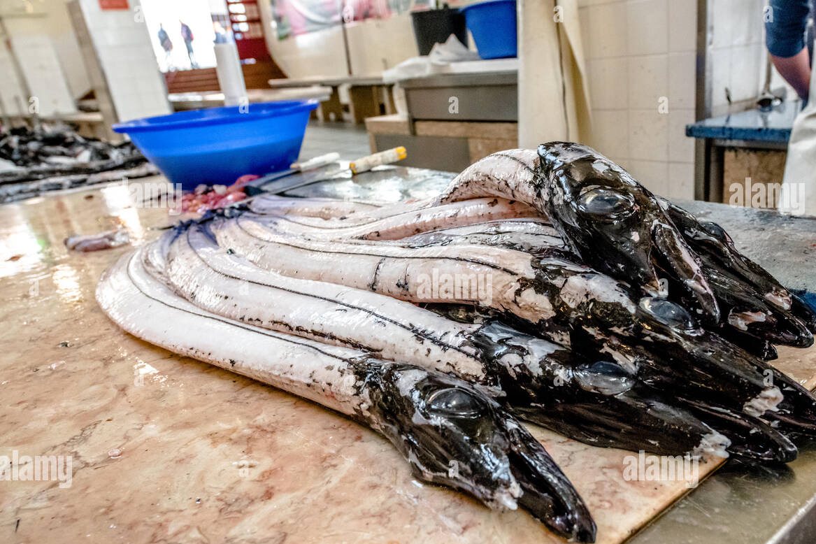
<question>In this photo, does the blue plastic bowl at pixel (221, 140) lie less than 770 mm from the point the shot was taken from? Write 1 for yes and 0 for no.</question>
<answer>0</answer>
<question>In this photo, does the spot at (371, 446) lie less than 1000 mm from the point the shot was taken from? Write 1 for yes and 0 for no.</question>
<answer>1</answer>
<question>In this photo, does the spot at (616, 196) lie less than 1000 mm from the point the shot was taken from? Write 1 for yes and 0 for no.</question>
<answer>1</answer>
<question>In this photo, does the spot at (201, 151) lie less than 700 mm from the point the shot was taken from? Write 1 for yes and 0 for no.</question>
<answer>0</answer>
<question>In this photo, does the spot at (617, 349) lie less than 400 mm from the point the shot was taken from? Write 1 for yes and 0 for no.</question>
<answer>0</answer>
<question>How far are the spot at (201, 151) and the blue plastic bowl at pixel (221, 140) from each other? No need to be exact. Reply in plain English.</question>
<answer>distance from the spot at (201, 151) to the blue plastic bowl at pixel (221, 140) is roughly 5 cm</answer>
